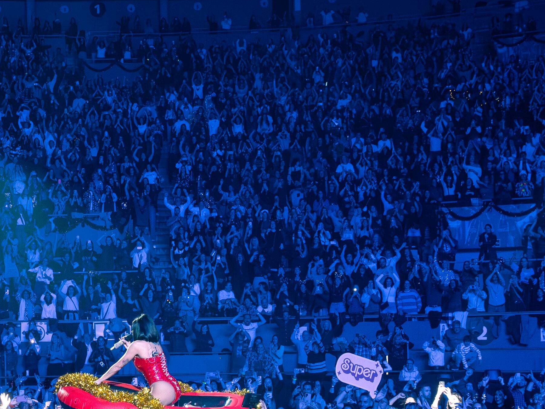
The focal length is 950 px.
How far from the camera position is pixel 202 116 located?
27.0m

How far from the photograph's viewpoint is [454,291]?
21.5 m

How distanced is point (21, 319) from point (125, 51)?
1170 centimetres

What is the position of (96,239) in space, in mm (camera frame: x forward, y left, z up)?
(24397, 4566, -905)

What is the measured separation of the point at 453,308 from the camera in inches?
841

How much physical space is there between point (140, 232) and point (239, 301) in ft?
13.4

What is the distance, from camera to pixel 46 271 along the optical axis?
863 inches

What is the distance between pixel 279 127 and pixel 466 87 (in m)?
5.11

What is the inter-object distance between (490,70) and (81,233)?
12.2 m

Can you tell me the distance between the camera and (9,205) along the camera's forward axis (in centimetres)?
2396

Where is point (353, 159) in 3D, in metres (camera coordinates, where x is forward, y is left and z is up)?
(25.31, -2.04, 1.12)

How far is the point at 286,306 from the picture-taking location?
70.5ft

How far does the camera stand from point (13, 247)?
2290cm

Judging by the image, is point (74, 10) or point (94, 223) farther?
point (74, 10)

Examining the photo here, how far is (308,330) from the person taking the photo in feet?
68.9

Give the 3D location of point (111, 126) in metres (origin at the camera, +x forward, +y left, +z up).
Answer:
(26.56, 4.51, 2.15)

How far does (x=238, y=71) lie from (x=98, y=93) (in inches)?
164

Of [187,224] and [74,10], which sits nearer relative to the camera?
[187,224]

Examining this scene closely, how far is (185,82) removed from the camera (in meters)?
28.1

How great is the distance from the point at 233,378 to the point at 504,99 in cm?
1119
